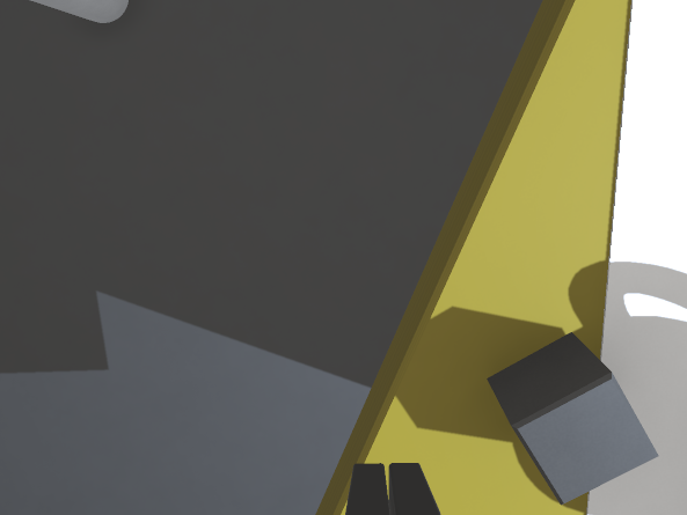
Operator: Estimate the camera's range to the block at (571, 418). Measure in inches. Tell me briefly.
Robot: 6.2 in or so.
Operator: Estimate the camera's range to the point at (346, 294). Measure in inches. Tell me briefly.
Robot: 40.7 in or so.
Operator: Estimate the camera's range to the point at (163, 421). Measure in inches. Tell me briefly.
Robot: 43.3 in or so.
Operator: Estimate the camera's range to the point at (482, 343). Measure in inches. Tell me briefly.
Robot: 7.3 in or so.
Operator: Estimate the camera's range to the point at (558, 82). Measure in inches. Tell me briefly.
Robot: 6.5 in or so.
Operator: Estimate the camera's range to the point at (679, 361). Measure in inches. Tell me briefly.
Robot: 7.4 in or so.
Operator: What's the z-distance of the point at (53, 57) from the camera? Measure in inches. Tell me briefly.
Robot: Around 36.7 in.
